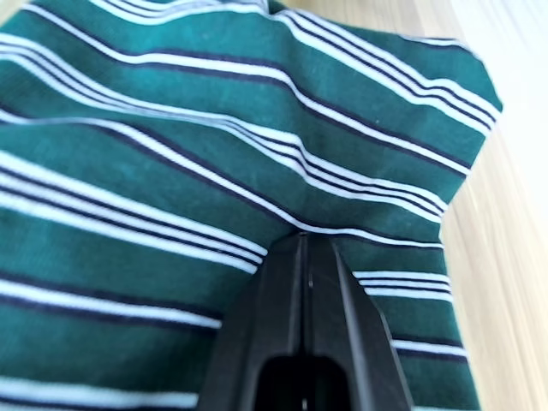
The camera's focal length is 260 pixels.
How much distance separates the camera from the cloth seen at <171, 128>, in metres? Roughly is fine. approx. 0.08 m
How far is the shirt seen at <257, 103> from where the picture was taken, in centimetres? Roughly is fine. approx. 9 cm
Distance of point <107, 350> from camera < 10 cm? yes
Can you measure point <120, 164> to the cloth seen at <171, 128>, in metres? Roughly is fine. approx. 0.02 m
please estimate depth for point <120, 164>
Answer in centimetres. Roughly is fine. approx. 7 cm
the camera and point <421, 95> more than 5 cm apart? yes
